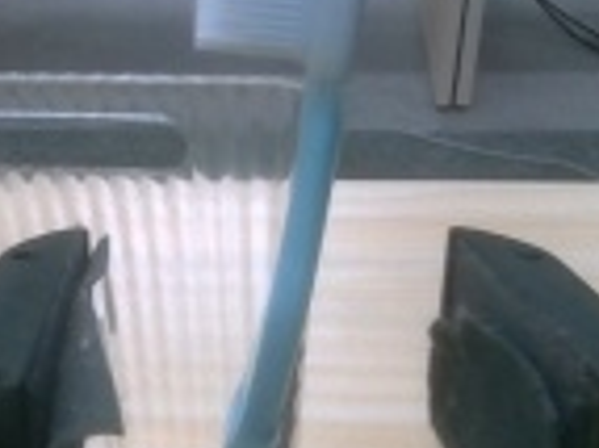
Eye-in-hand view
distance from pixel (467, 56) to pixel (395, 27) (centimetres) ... 36
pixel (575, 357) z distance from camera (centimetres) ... 8
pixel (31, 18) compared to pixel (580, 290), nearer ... pixel (580, 290)
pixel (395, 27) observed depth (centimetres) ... 200
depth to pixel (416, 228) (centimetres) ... 33
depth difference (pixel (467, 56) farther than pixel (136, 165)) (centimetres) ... 147
